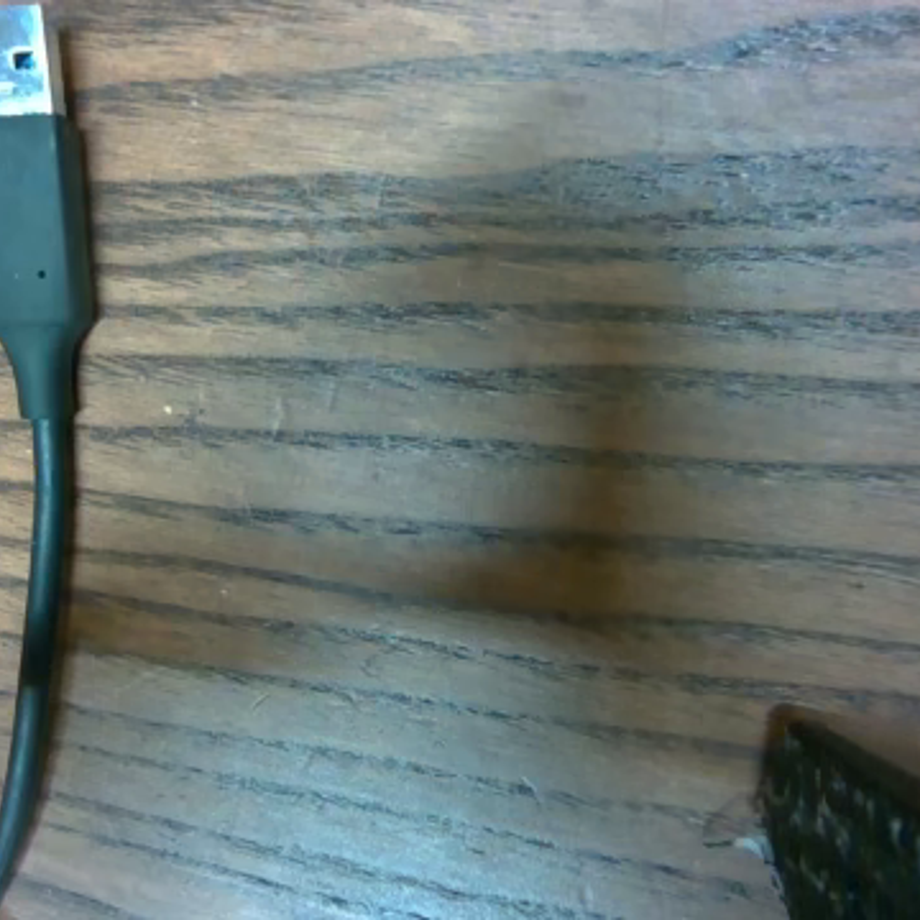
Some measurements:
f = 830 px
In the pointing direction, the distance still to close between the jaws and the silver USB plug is 3.5 centimeters.
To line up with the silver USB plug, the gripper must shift left.
